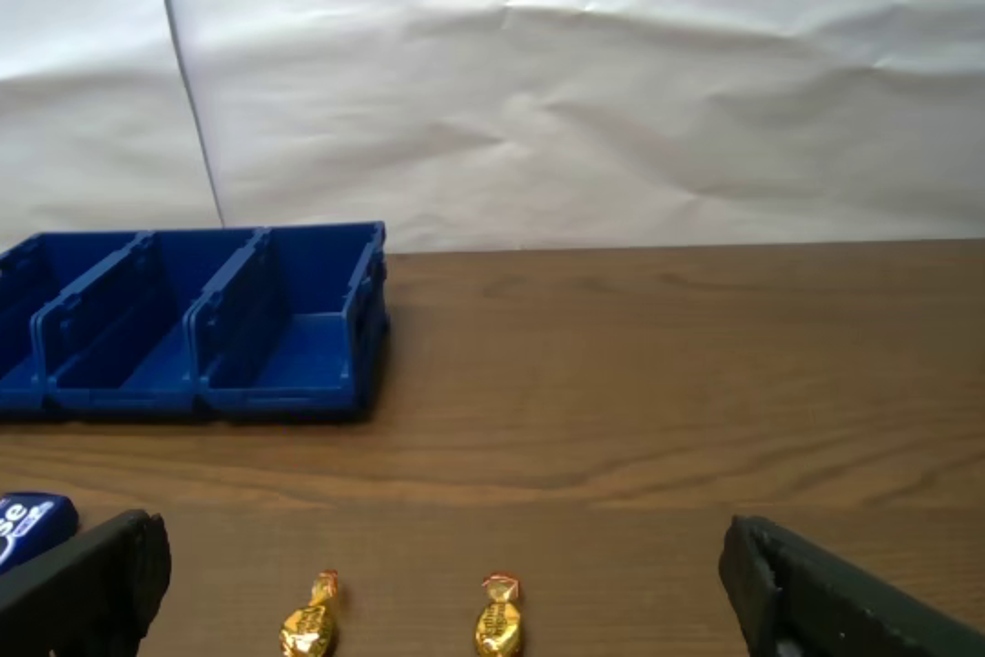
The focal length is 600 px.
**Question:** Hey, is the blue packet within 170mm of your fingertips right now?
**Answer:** no

